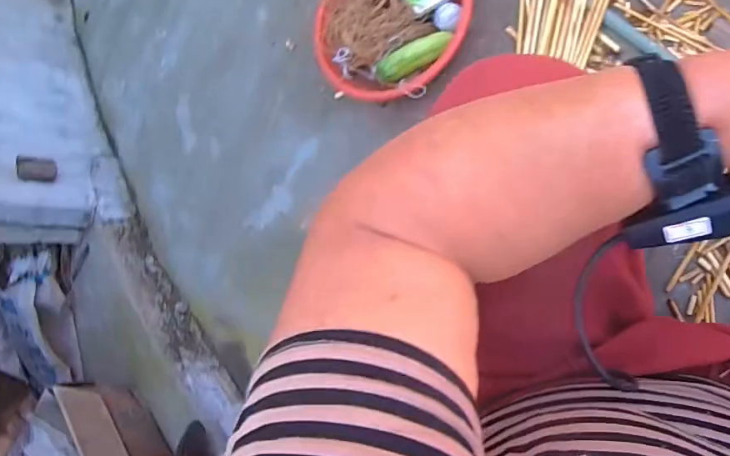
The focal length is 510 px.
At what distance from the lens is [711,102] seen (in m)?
0.17

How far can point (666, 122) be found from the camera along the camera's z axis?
0.18 metres

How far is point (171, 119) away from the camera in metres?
1.21

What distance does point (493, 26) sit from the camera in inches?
28.80

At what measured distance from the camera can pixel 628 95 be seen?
19.3 centimetres

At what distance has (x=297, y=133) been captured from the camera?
0.95 meters

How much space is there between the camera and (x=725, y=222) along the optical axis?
0.22m

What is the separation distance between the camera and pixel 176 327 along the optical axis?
107.6 centimetres
